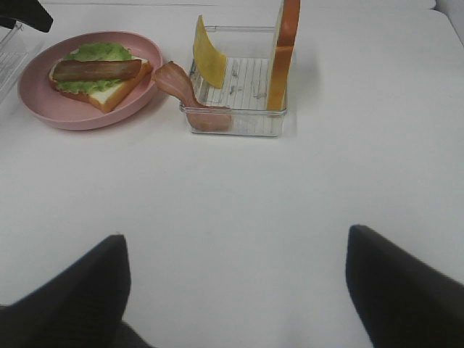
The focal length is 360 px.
**Question:** which direction does the sandwich at (x=97, y=74) have to move sideways to be centered in the pic?
**Answer:** right

**Question:** How far should the bread at (x=105, y=101) move left/right, up/down and forward/back, in the camera's frame, to reach where the bacon strip at (x=68, y=70) is? I need it in mm. Count right and up and forward as positive.
**Answer:** -64, 49, 33

**Question:** Does the sandwich at (x=97, y=74) measure narrower than 61 mm?
**Answer:** no

